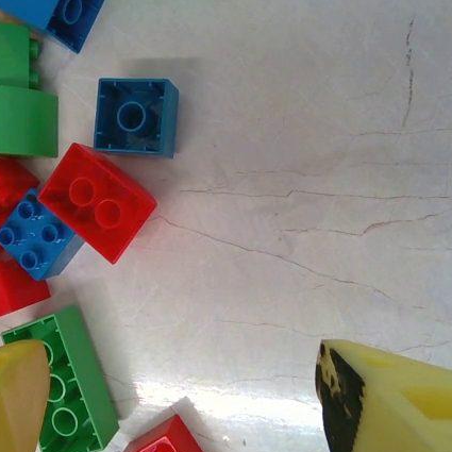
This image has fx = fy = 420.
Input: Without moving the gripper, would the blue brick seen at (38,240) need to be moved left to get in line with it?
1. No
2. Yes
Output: 1.
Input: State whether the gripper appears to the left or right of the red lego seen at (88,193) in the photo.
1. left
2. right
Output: 2.
